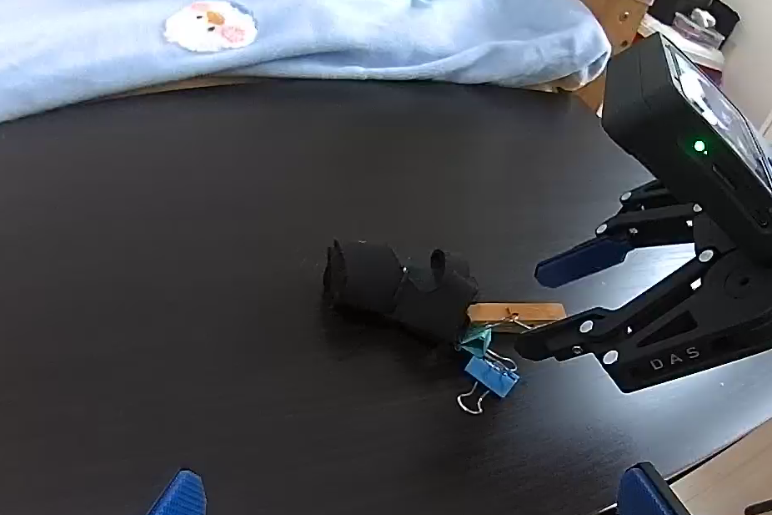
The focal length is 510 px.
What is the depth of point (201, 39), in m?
0.36
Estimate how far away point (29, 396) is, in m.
0.20
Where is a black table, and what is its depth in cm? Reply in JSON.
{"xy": [154, 266], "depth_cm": 25.7}
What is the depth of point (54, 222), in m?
0.26
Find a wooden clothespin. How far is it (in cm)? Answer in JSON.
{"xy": [518, 314], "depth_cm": 27.8}
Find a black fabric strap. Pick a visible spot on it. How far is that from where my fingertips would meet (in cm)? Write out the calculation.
Where the fingertips would meet: pixel (410, 465), depth ≈ 13.1 cm
Black fabric strap: pixel (396, 287), depth ≈ 25.0 cm
Forward = object depth - fingertip depth = 25.0 - 13.1 = 11.9 cm
Right of the fingertips ≈ -0.7 cm
Down from the fingertips ≈ -5.6 cm
Total distance = sqrt(forward^2 + right^2 + down^2) = sqrt(11.9^2 + (-0.7)^2 + (-5.6)^2) = 13.2 cm
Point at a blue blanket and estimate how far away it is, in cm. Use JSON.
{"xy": [71, 0], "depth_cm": 39.7}
